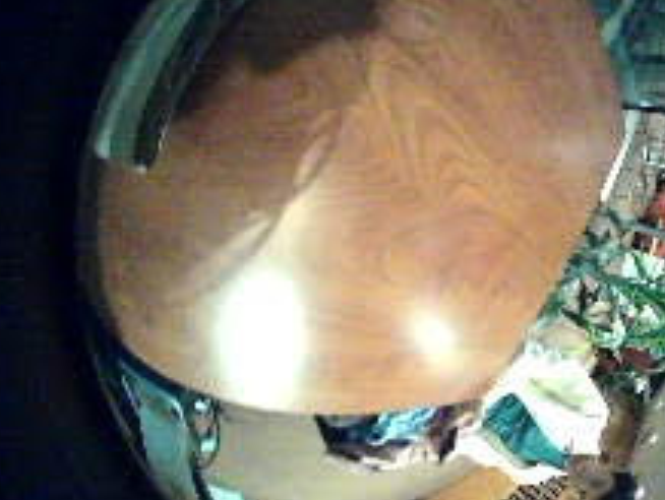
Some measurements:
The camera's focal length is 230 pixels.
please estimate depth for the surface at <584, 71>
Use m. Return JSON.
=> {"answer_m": 0.112}
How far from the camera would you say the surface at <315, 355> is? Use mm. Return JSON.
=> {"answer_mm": 208}
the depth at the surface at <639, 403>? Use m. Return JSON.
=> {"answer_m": 1.233}
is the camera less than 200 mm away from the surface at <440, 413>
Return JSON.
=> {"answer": false}
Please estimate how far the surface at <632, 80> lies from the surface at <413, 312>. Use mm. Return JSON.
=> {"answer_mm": 1108}
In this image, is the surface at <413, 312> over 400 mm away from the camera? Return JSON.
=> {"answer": false}
